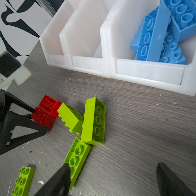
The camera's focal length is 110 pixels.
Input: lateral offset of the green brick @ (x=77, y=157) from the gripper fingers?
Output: 5.7 centimetres left
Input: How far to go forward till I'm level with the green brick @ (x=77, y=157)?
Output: ~6.5 centimetres
